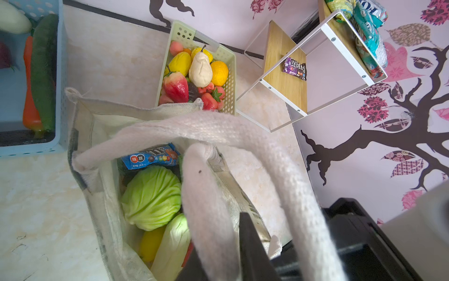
**A helper must lay a rope straight from the camera to one object. Which requires the longest rope, the pale pear or the dark green cucumber? Return JSON.**
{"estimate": "the pale pear"}

**Pulling the dark green cucumber toward the side edge of the photo it's closest to: right or left? Return JSON.**
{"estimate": "left"}

**Which of the pale pear or the dark green cucumber would a right-to-left scan of the image pass over first? Return JSON.**
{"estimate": "the pale pear"}

**Would it be a mistake to say the pale pear is farther from the camera than the dark green cucumber? Return JSON.**
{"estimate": "no"}

